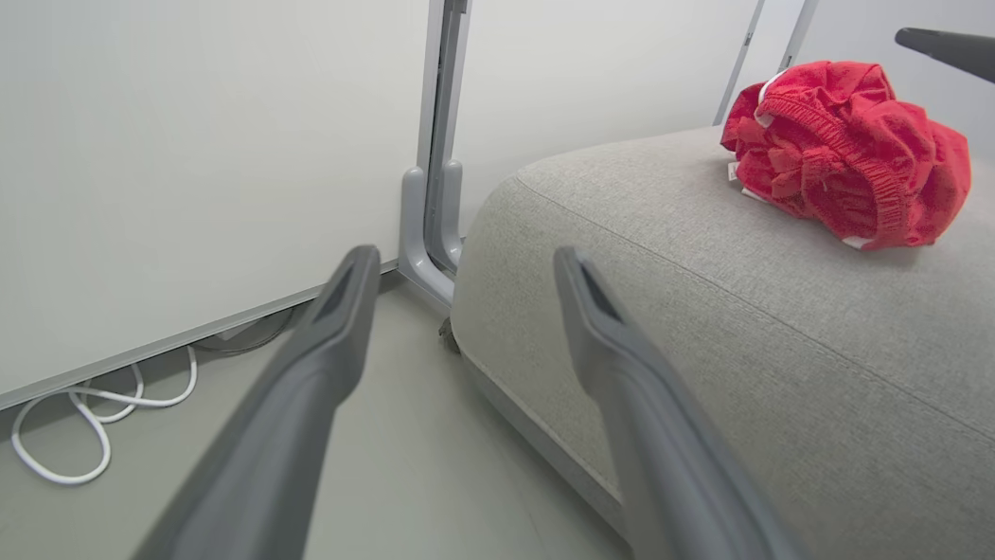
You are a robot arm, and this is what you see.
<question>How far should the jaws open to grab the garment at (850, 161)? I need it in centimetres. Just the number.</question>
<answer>11.9</answer>
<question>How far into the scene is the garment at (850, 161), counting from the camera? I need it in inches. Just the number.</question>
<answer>13.2</answer>
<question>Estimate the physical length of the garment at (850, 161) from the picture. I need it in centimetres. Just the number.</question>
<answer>19.1</answer>
